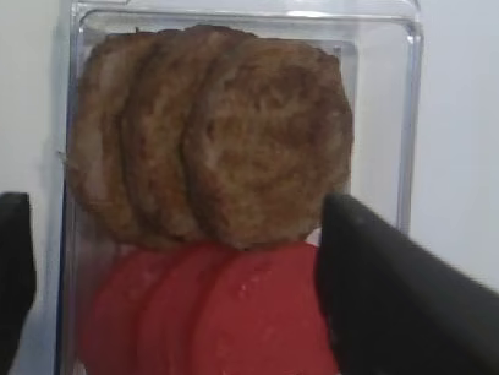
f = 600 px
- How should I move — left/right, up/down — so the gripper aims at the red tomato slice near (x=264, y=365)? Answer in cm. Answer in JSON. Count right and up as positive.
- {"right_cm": 3.8, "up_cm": -12.9}
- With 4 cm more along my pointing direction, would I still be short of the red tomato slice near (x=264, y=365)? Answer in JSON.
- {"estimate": true}
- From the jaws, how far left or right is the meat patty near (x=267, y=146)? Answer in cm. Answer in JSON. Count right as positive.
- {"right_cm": 3.6}
